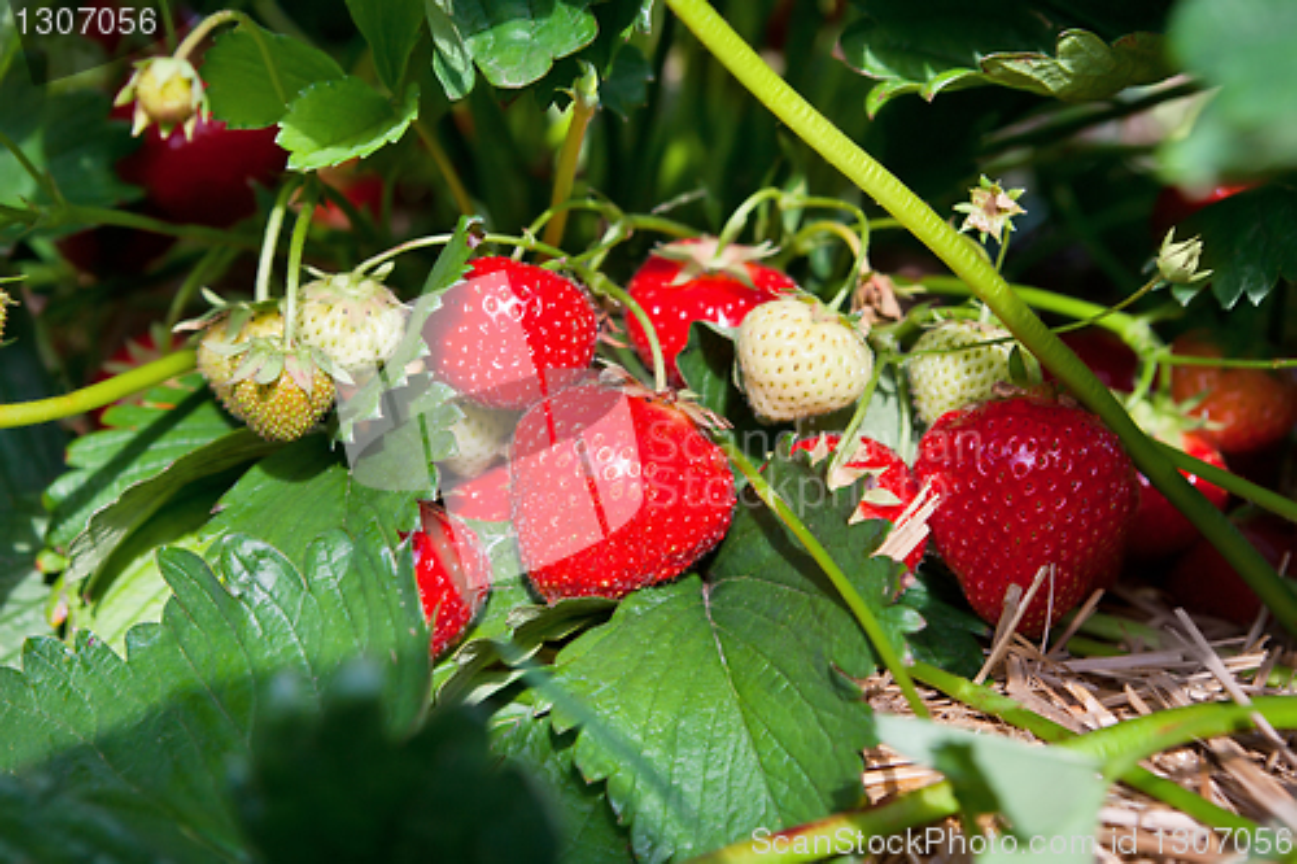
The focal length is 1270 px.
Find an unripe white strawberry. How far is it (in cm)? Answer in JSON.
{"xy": [802, 359], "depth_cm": 21.3}
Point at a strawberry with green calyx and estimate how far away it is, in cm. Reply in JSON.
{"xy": [1028, 502], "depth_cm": 21.7}
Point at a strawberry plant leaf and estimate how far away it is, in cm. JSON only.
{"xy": [717, 712], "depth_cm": 19.6}
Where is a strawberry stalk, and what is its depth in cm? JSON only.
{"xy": [831, 574], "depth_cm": 19.3}
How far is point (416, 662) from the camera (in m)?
0.170
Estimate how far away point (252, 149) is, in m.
0.290
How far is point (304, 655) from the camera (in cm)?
18.7
